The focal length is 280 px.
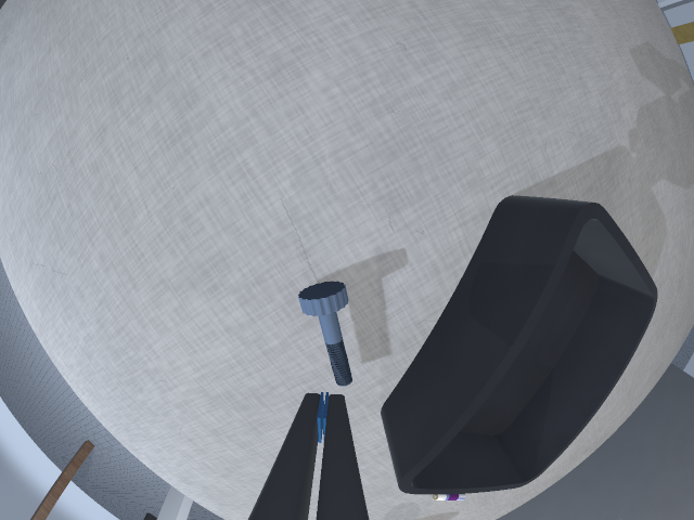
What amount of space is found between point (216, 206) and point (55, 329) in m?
0.211

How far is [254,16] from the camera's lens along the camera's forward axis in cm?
10.8

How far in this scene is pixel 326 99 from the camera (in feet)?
0.408

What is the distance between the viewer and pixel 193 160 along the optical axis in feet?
0.414

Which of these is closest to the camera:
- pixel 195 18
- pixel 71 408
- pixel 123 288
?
pixel 195 18

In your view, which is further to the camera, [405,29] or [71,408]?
[71,408]

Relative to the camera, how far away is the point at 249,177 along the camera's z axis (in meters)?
0.131

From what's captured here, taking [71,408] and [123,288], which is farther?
[71,408]

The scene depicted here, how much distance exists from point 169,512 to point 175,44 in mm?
1962

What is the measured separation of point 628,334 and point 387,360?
182 mm

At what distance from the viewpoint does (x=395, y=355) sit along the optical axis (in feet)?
0.529

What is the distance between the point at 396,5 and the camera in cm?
11.1

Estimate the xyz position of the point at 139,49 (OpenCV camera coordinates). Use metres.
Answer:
(-0.132, -0.134, 0.103)

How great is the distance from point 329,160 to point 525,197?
0.107 m

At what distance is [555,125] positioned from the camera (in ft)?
0.435

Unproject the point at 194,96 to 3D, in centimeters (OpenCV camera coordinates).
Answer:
(-8.4, -9.0, 11.7)

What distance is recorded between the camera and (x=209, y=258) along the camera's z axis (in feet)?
0.457
